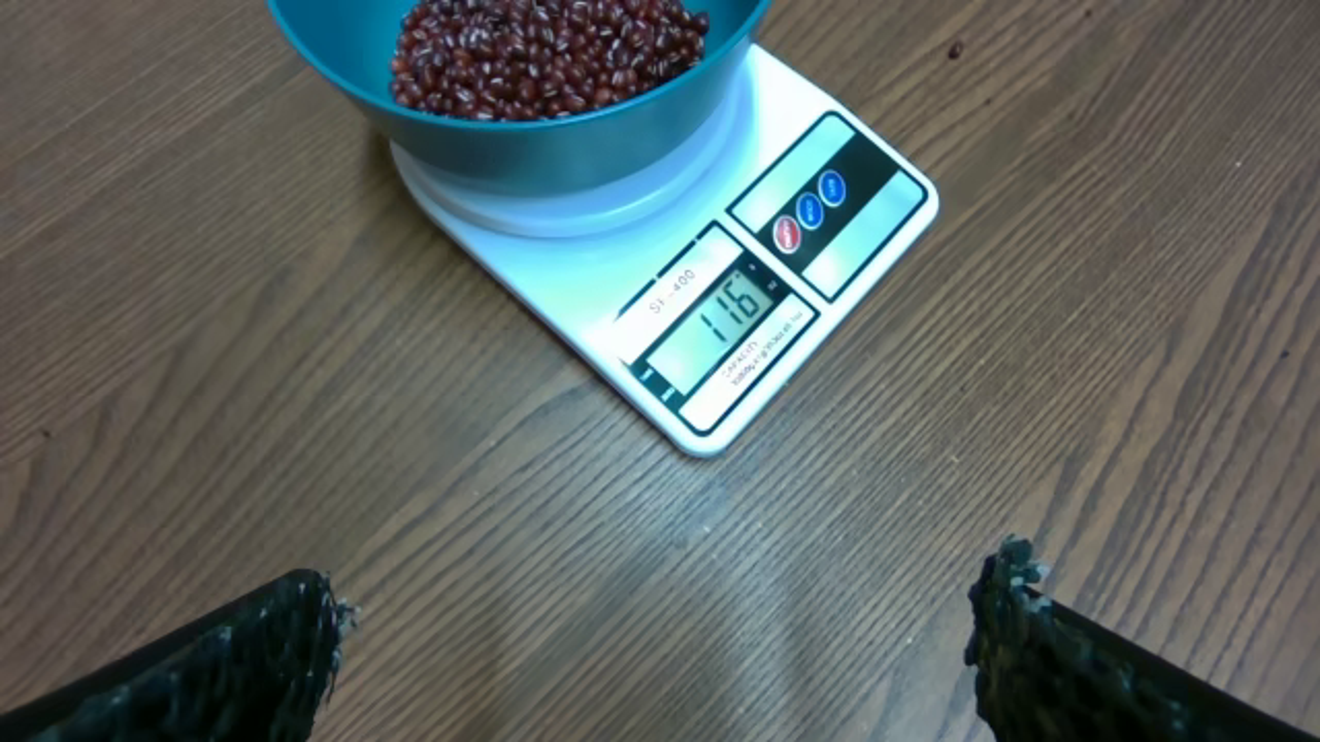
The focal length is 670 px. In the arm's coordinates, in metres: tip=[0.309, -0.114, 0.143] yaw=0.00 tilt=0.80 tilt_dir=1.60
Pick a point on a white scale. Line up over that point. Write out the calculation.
White scale: at (694, 268)
Where the gripper would land: (669, 610)
Gap right in the image: about 0.009 m
Gap up in the image: about 0.124 m
Image right, in the arm's axes = (cos(yaw), sin(yaw)) = (cos(0.00), sin(0.00)) = (1.000, 0.000)
Image up, in the arm's axes = (-sin(yaw), cos(yaw)) = (0.000, 1.000)
Move = gap right * image right + gap up * image up = 0.009 * (1.000, 0.000) + 0.124 * (0.000, 1.000) = (0.009, 0.124) m
New position = tip + move = (0.309, -0.114) + (0.009, 0.124) = (0.318, 0.010) m
Length of the move = sqrt(0.009^2 + 0.124^2) = 0.124 m
Lined up before moving (within 0.02 m)? 0.124 >= 0.02, so no
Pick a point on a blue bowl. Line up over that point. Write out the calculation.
Blue bowl: at (520, 157)
Where the gripper would land: (669, 610)
Gap right in the image: about -0.044 m
Gap up in the image: about 0.126 m
Image right, in the arm's axes = (cos(yaw), sin(yaw)) = (cos(0.00), sin(0.00)) = (1.000, 0.000)
Image up, in the arm's axes = (-sin(yaw), cos(yaw)) = (0.000, 1.000)
Move = gap right * image right + gap up * image up = -0.044 * (1.000, 0.000) + 0.126 * (0.000, 1.000) = (-0.044, 0.126) m
New position = tip + move = (0.309, -0.114) + (-0.044, 0.126) = (0.265, 0.012) m
Length of the move = sqrt((-0.044)^2 + 0.126^2) = 0.133 m
Lined up before moving (within 0.02 m)? 0.133 >= 0.02, so no
